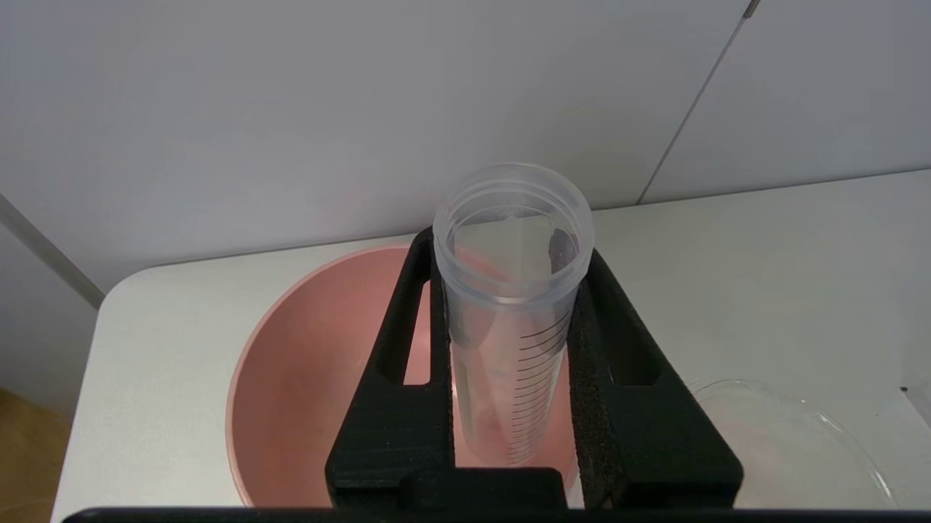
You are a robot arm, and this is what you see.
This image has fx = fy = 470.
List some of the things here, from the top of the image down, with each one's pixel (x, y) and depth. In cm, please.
- pink bowl: [297, 375], 23.3 cm
- clear glass bowl: [791, 454], 27.5 cm

